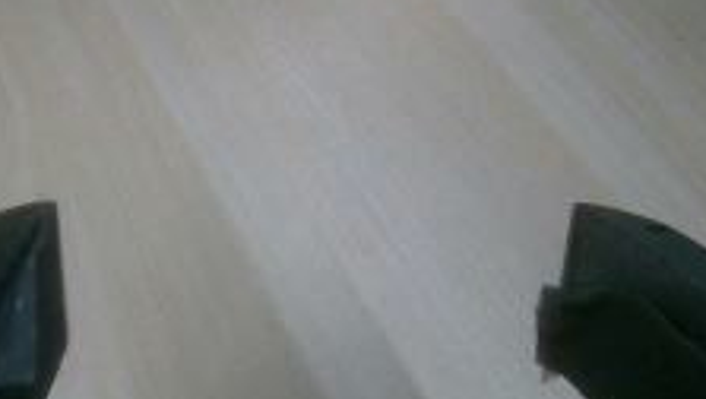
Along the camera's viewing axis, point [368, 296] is 15 cm out.
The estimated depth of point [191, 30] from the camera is 18 cm.
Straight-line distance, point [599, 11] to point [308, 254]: 11 cm.
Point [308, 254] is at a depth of 15 cm.
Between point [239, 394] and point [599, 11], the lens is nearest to point [239, 394].
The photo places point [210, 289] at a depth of 15 cm.
